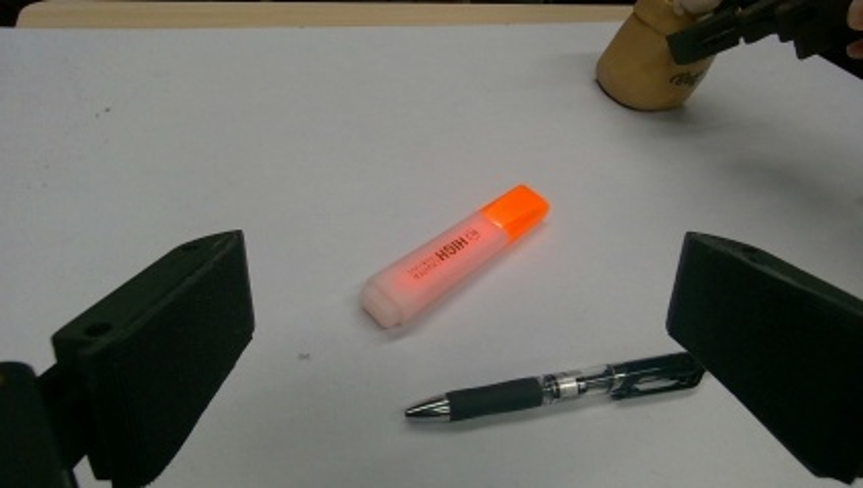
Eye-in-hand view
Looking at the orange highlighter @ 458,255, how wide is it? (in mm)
23 mm.
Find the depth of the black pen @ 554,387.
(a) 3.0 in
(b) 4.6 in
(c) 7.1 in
c
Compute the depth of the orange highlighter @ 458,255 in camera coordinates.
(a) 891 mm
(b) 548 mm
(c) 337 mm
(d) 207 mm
d
